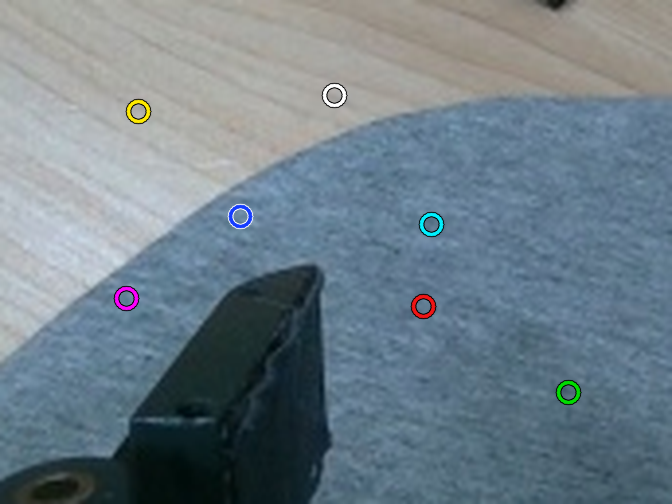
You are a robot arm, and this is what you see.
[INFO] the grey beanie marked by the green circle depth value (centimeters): 13.0
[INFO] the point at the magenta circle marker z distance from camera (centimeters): 13.7
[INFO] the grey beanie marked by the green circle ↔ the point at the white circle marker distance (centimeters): 7.1
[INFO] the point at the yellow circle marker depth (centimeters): 16.2
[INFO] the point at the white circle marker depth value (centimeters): 16.1
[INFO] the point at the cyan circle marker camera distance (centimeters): 14.3
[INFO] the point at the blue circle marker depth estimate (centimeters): 14.4
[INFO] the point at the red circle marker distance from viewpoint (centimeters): 13.7
